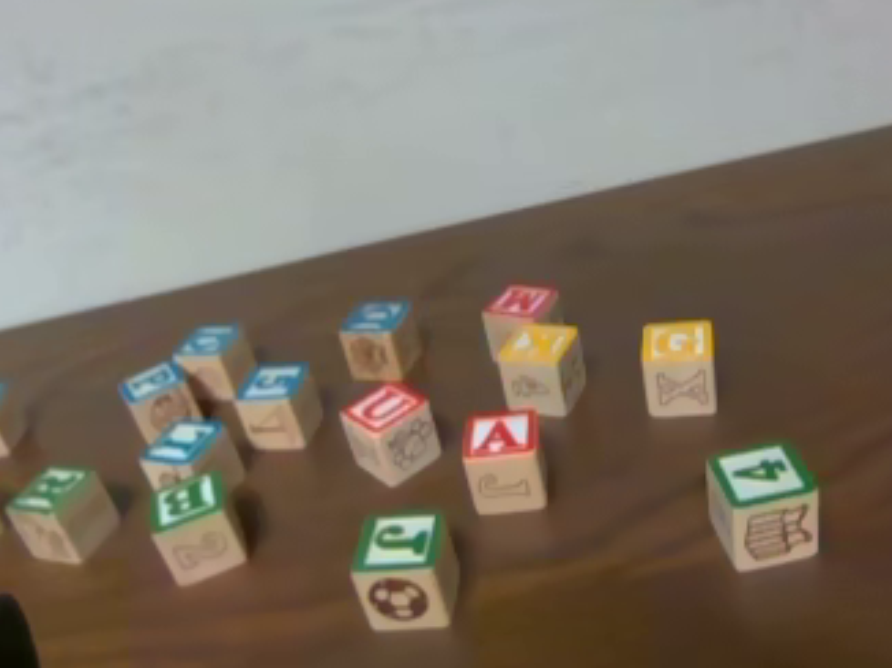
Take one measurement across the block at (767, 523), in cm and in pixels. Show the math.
Physical size ≈ 4.2 cm
Endpoints: (752, 447), (776, 565)
Size in the image = sqrt((776 - 752)^2 + (565 - 447)^2) = 120 px
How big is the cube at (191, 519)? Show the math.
Physical size ≈ 3.8 cm
Endpoints: (179, 486), (212, 573)
Size in the image = sqrt((212 - 179)^2 + (573 - 486)^2) = 93 px
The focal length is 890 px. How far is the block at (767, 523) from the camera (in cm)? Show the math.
Distance = focal length * physical size / size in the image = 890 * 4.2 / 120 = 31.1 cm
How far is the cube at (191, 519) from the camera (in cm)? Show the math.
Distance = focal length * physical size / size in the image = 890 * 3.8 / 93 = 36.4 cm
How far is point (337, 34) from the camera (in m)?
0.56
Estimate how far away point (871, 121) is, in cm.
62.9
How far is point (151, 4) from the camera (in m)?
0.54
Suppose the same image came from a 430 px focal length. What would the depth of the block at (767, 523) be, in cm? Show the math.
Distance = focal length * physical size / size in the image = 430 * 4.2 / 120 = 15.1 cm
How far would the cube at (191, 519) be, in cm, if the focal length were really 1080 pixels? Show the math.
Distance = focal length * physical size / size in the image = 1080 * 3.8 / 93 = 44.1 cm
